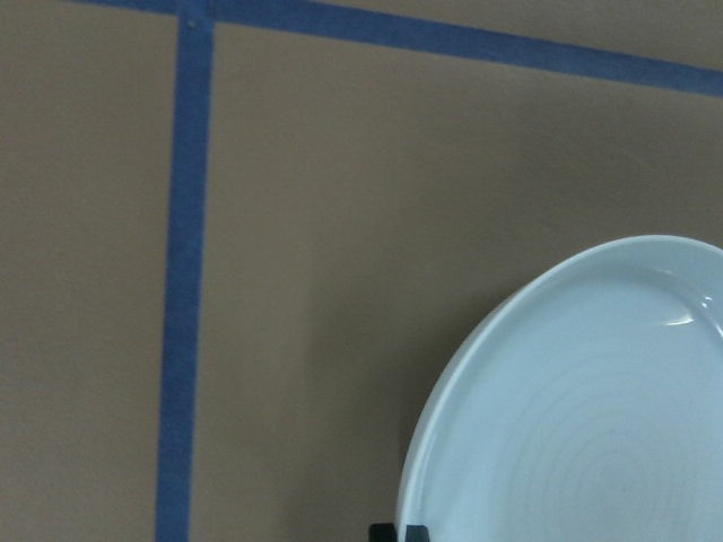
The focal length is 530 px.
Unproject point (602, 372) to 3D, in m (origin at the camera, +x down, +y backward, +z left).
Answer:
(0.033, -0.193, -0.088)

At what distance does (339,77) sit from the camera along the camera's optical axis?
0.584ft

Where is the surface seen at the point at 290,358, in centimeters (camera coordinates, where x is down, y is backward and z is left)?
(2.6, -18.2, 2.4)

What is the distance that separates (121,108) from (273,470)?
0.419ft

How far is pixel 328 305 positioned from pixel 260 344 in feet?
0.09

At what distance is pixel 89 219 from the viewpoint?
0.17 metres

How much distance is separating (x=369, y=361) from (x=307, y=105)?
0.09 metres

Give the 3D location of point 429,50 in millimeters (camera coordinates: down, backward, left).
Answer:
(-81, -185, -24)

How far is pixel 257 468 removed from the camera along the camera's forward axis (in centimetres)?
18.1

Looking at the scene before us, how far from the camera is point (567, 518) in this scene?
19.5cm

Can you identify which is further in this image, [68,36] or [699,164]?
[699,164]

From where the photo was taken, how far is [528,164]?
18.9 cm

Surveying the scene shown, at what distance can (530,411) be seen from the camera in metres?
0.19

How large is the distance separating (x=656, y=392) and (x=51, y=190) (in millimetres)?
221

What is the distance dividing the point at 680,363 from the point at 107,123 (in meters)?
0.22

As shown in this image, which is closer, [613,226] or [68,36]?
[68,36]

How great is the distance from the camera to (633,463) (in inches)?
7.89

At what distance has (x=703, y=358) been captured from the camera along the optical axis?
20.3 cm

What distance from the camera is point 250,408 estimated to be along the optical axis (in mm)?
180

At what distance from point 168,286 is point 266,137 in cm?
5.8
